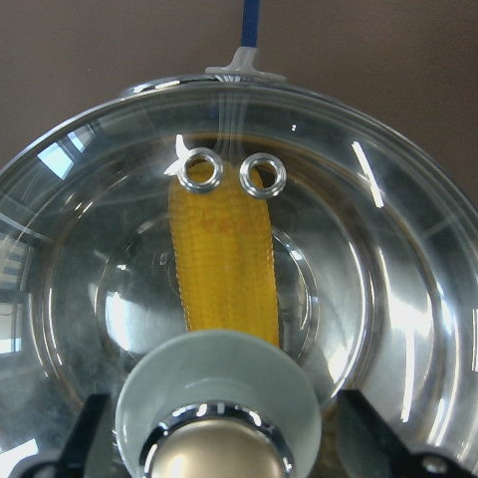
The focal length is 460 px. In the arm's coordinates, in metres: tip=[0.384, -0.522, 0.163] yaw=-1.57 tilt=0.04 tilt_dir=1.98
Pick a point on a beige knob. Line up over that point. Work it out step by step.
Beige knob: at (216, 449)
Spot straight below the gripper: (222, 408)
Gap right in the picture ≈ -0.003 m
Gap up in the picture ≈ 0.003 m
Picture right, in the arm's axes = (cos(yaw), sin(yaw)) = (cos(-1.57), sin(-1.57)) = (0.001, -1.000)
Picture up, in the arm's axes = (-sin(yaw), cos(yaw)) = (1.000, 0.001)
Move = gap right × picture right + gap up × picture up = -0.003 × (0.001, -1.000) + 0.003 × (1.000, 0.001) = (0.003, 0.003) m
Goal = tip + move = (0.384, -0.522) + (0.003, 0.003) = (0.387, -0.519) m
Distance to move = √(0.003² + 0.003²) = 0.004 m
Lined up before moving (within 0.02 m)? 0.004 < 0.02, so yes
